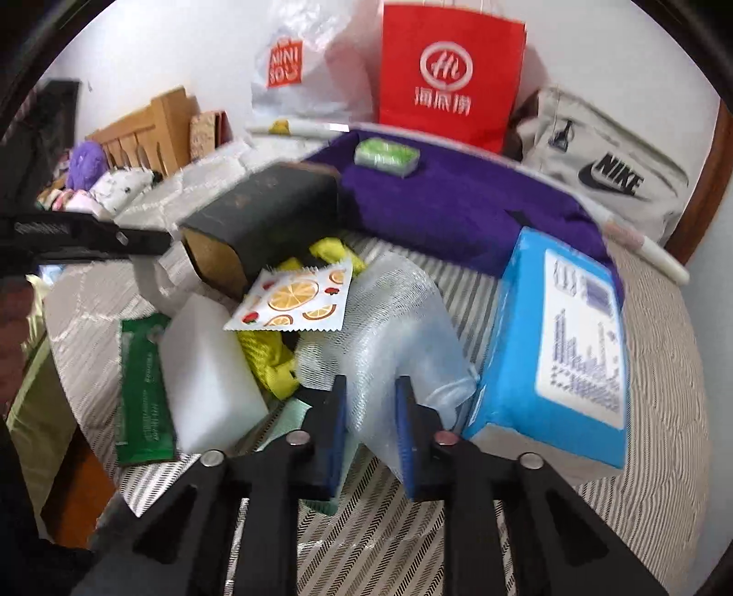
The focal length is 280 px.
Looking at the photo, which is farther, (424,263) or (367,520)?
(424,263)

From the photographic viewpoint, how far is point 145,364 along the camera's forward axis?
157 millimetres

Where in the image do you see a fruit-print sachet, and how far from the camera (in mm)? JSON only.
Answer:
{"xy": [298, 298], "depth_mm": 149}

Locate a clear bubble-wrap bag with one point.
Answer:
[394, 330]

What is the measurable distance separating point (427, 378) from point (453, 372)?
17 millimetres

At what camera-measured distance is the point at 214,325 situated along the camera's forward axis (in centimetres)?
13.9

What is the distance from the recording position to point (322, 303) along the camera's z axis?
144 mm

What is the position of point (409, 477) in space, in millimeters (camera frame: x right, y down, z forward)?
(10, 46, 69)

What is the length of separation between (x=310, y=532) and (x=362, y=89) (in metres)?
0.588

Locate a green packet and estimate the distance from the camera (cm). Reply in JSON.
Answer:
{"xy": [142, 389], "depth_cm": 14.3}

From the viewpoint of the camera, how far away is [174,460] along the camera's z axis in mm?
125

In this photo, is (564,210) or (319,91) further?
(319,91)

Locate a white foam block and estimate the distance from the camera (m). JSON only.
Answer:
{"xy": [206, 366], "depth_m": 0.123}

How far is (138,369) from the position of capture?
5.97 inches

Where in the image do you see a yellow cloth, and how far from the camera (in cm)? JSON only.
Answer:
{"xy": [270, 362], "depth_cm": 14.8}

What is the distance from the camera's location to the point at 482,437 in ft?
0.361

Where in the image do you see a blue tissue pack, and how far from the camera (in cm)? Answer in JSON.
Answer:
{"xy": [563, 348], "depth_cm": 11.8}

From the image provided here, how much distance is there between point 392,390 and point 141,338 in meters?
0.201

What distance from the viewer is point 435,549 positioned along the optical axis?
109 millimetres

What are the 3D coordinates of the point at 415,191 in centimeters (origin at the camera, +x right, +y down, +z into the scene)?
(5.0, -14.0, 30.5)

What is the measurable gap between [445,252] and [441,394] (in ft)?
0.470

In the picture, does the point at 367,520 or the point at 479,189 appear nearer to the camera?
the point at 367,520

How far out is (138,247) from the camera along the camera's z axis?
125 mm
